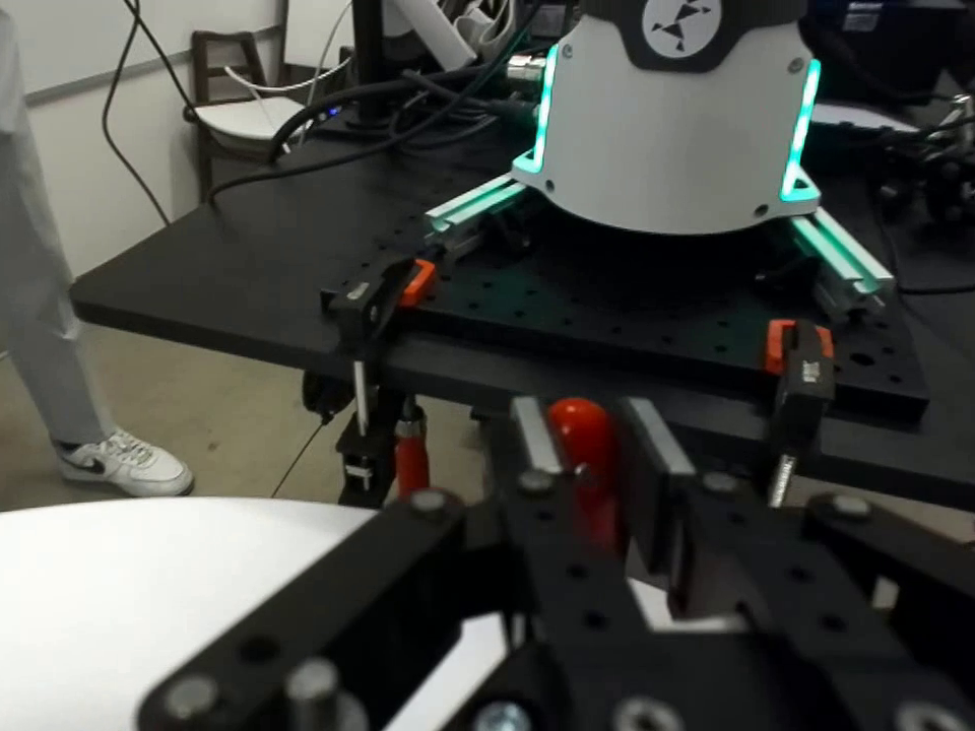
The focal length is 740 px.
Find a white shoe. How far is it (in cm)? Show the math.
Location: (128, 461)
Opposite edges: (118, 488), (132, 434)
Apparent span = √((132 − 118)² + (488 − 434)²) = 56 px
Real span ≈ 10.8 cm
Depth = focal length × real span ÷ apparent span = 740 × 10.8 ÷ 56 = 142.7 cm
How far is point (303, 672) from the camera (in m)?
0.084
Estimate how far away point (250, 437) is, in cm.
160.7
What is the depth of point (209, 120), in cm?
198.7
